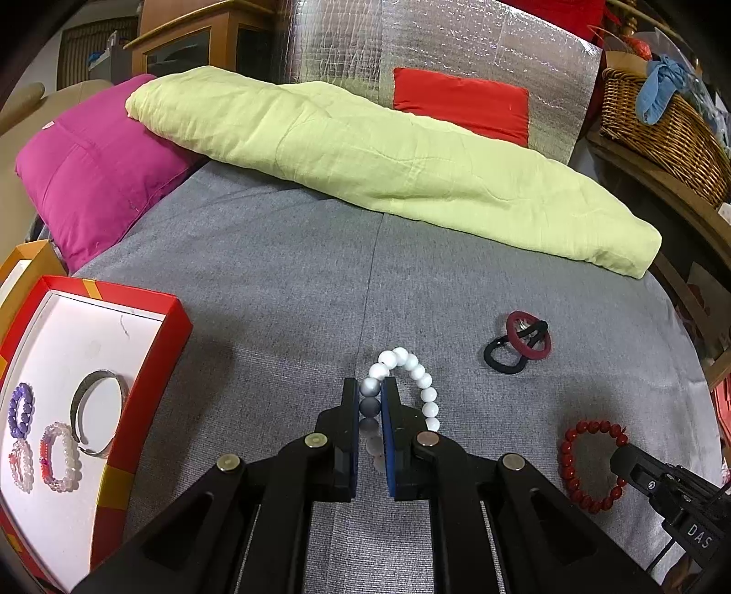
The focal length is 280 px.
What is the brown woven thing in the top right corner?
A wicker basket

What's the range from the camera to the grey bedspread @ column 283, row 283?
0.220m

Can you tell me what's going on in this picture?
A black gripper reaches over a grey cloth surface with beaded bracelets and dark loops on it, with an open box of more bracelets to the left and cushions and a rolled pale green quilt behind.

Tell me: the spot at column 263, row 156 or the red cushion @ column 462, row 103, which is nearer the camera?
The spot at column 263, row 156

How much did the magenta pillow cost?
I can't tell from the photo.

